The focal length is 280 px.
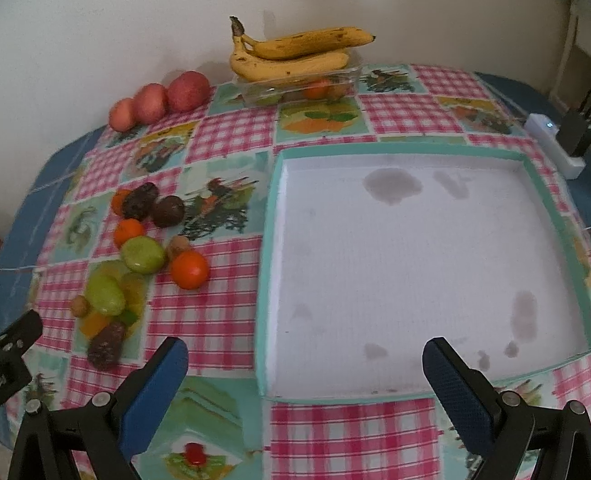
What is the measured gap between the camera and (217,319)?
226 mm

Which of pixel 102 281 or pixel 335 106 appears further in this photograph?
pixel 335 106

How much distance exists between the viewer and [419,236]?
0.763 feet

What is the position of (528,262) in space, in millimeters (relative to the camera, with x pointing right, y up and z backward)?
(222, -17, -198)

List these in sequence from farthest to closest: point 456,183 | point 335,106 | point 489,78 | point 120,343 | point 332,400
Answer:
point 489,78 → point 335,106 → point 456,183 → point 120,343 → point 332,400

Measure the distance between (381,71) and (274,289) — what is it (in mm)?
429

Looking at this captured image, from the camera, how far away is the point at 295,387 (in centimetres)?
18.5

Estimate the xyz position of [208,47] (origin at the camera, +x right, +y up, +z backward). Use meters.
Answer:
(-0.166, 0.371, -0.421)

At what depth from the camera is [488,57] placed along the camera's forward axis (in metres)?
0.379

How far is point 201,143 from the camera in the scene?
1.180 feet

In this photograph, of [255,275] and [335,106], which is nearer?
[255,275]

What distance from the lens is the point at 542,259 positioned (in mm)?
196

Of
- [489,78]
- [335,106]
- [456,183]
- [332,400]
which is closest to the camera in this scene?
[332,400]

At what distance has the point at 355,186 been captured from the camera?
274 mm

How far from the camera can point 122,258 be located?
244 millimetres

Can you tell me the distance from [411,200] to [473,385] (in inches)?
8.55

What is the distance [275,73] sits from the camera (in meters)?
0.329

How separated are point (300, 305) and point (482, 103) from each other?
17.07 inches

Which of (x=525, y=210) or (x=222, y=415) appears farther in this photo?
(x=525, y=210)

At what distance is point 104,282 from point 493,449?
30.8 cm

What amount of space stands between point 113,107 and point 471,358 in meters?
0.671

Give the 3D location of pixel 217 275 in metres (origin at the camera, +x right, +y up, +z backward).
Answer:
(-0.072, -0.032, -0.249)

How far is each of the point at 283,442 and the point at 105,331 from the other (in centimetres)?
19.0
